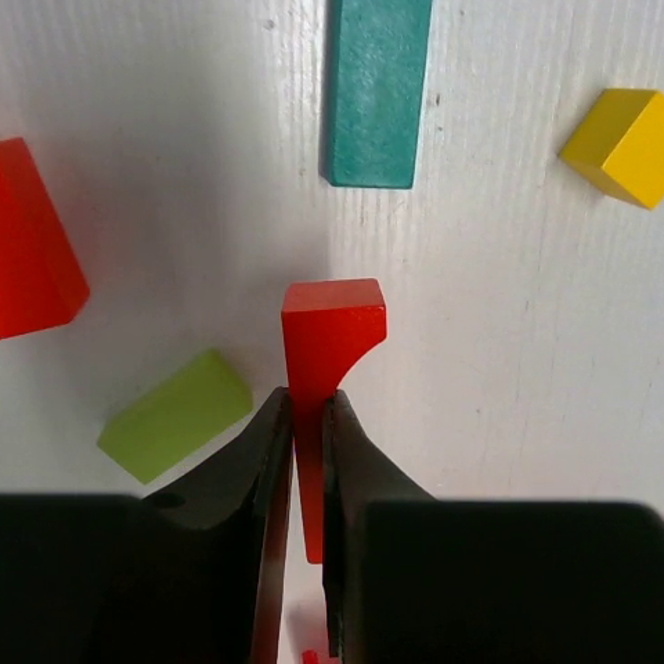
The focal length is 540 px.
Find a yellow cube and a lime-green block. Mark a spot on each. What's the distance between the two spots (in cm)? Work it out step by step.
Yellow cube: at (634, 145), depth: about 15.6 cm
Lime-green block: at (177, 417), depth: about 18.5 cm
Gap in the image plane: about 16.3 cm
Depth gap = 18.5 - 15.6 = 2.9 cm
Straight-line distance = sqrt(gap in the image plane^2 + depth gap^2) = sqrt(16.3^2 + 2.9^2) = 16.6 cm
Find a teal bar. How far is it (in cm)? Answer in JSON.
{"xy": [375, 90], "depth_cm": 15.0}
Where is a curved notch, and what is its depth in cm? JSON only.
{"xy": [331, 334], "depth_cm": 13.4}
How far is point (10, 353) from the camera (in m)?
0.179
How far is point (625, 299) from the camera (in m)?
0.205
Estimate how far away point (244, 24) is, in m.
0.149
